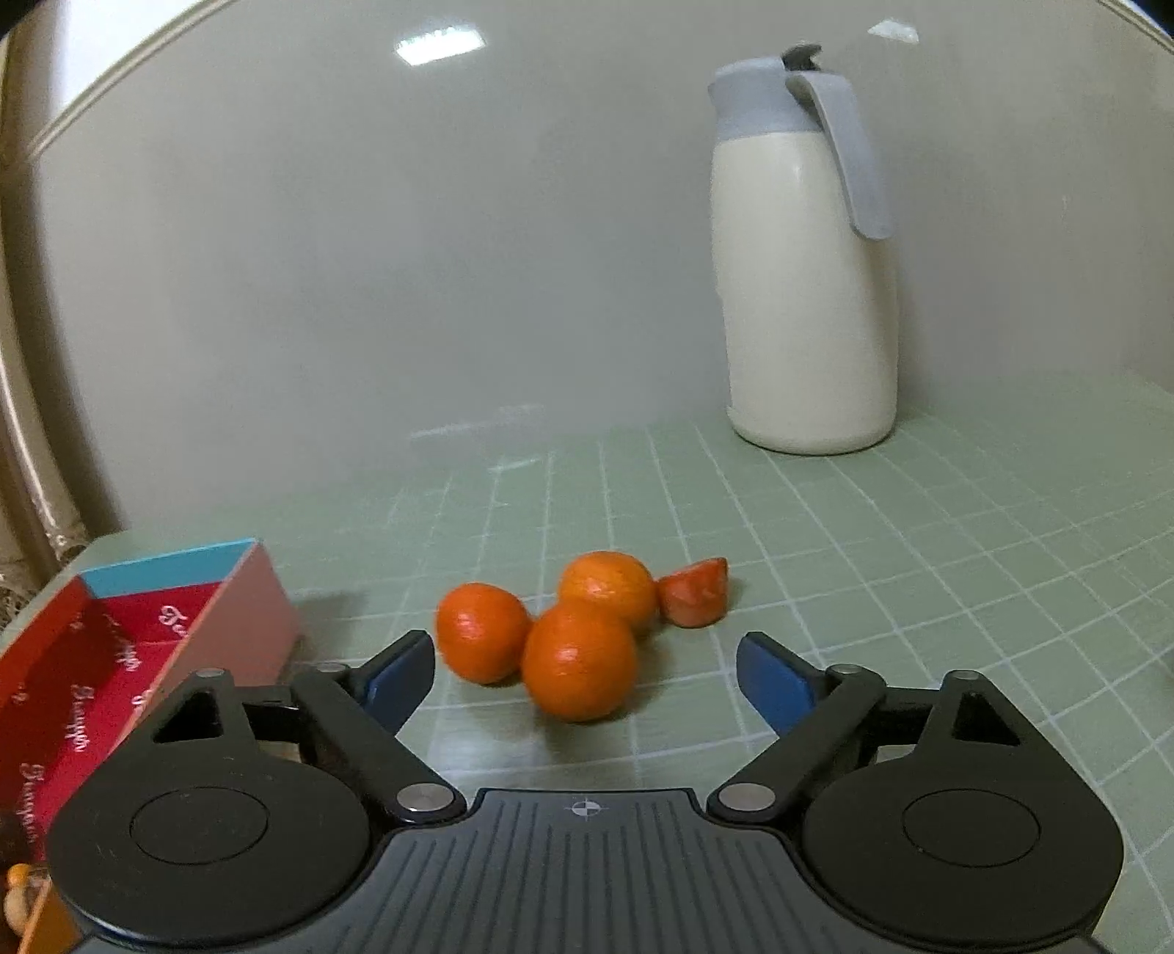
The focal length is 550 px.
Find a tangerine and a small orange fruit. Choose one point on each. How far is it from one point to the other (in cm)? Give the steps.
Tangerine: at (613, 581), depth: about 20.6 cm
Small orange fruit: at (483, 624), depth: about 19.6 cm
Gap across the image: about 5.0 cm
Depth gap = 20.6 - 19.6 = 1.0 cm
Distance = sqrt(gap across the image^2 + depth gap^2) = sqrt(5.0^2 + 1.0^2) = 5.1 cm
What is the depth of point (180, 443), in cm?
47.6
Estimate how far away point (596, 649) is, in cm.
17.3
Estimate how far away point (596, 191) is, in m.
0.383
